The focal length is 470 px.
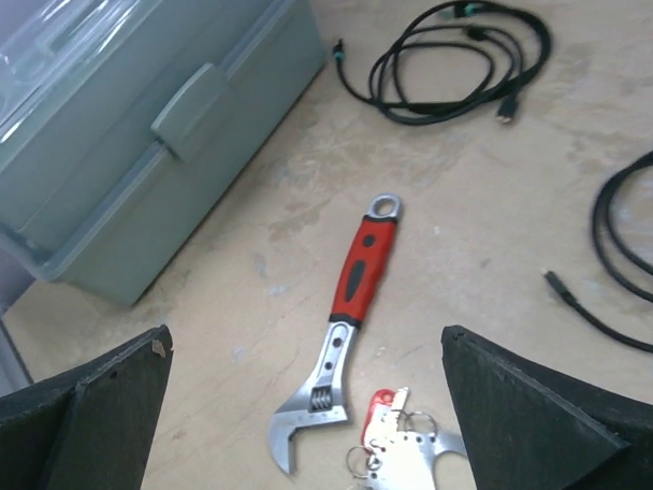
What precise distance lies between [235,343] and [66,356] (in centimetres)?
22.3

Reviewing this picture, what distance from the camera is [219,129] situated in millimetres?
494

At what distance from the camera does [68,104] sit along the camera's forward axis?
38.5 cm

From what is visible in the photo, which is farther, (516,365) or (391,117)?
(391,117)

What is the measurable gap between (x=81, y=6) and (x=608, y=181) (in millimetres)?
507

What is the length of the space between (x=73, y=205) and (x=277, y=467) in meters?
0.291

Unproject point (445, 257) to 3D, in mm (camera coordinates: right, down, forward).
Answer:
(102, 11, 404)

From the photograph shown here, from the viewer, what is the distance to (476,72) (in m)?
0.500

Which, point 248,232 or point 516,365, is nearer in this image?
point 516,365

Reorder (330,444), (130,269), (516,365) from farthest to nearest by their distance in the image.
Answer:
(130,269) > (330,444) > (516,365)

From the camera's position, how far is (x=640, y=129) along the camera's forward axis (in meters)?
0.399

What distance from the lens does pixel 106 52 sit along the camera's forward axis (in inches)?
15.54

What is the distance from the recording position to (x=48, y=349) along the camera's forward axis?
0.528 metres

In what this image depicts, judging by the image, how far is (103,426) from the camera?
9.6 cm

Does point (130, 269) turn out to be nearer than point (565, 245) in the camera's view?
No

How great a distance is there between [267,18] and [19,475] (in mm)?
508

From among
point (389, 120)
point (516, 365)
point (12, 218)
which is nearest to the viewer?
point (516, 365)

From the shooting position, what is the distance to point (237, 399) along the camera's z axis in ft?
1.337

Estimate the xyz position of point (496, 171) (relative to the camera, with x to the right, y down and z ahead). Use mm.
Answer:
(155, -67, 429)

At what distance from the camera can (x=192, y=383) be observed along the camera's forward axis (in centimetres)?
43.3

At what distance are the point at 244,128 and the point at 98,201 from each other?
178 mm

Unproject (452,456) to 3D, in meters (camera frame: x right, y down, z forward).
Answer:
(0.087, 0.147, 0.325)

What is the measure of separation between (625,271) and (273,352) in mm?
287
